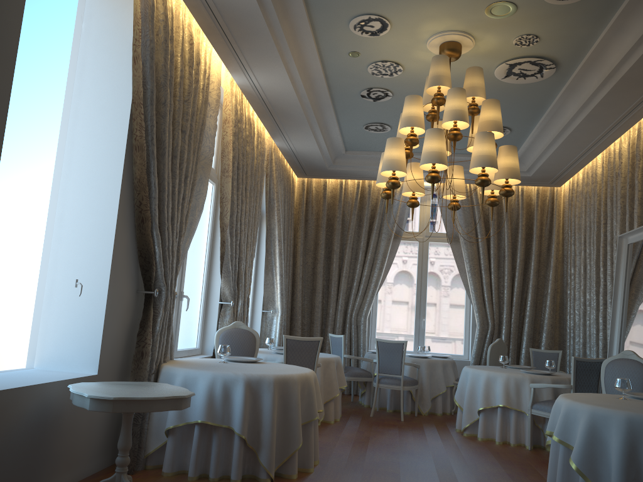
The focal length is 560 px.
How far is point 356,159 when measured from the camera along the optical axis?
33.0 feet

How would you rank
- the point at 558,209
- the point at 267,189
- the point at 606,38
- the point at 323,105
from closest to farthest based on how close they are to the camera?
the point at 606,38 → the point at 323,105 → the point at 267,189 → the point at 558,209

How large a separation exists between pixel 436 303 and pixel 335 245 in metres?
7.37

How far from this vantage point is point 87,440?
4205 mm

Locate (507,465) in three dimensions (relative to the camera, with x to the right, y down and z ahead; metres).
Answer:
(1.87, 2.25, 5.58)

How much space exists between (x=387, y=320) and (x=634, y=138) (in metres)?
10.6

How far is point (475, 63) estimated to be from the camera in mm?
6345

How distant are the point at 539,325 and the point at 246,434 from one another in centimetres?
738

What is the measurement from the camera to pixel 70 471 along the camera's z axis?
4001mm

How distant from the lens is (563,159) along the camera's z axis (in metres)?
8.71

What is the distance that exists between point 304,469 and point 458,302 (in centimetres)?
1287

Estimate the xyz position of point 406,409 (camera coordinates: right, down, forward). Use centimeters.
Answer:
(129, 255, 843)

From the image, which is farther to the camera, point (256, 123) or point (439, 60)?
point (256, 123)

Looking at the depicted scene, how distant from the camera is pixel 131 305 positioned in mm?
4796

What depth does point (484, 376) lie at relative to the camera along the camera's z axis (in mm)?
6922

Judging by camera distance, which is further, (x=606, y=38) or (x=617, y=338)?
(x=617, y=338)

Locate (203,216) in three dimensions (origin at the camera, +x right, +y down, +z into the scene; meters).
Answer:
(-1.57, -0.33, 7.38)

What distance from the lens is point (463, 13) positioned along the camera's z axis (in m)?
5.36

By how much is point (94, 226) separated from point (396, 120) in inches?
200

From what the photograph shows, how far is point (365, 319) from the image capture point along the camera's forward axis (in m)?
10.2

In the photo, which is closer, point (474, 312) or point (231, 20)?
point (231, 20)

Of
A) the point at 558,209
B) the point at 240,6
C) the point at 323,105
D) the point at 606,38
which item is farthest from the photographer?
the point at 558,209

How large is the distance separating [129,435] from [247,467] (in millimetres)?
1223
